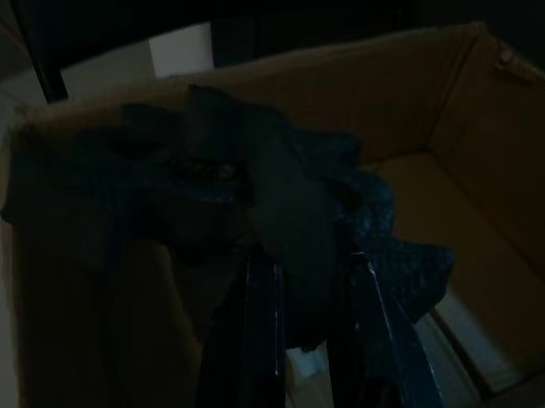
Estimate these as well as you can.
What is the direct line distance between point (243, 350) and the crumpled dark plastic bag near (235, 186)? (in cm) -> approx 5.1cm
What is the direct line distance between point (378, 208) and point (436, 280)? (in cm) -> approx 2.2cm
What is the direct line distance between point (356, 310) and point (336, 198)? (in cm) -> approx 4.3cm
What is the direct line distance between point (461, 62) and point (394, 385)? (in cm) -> approx 45.1cm
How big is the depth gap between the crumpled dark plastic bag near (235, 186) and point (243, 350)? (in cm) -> Approximately 4.2cm.
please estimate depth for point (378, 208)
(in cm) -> Estimated at 11.1cm.
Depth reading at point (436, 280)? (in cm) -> 10.1cm, roughly.
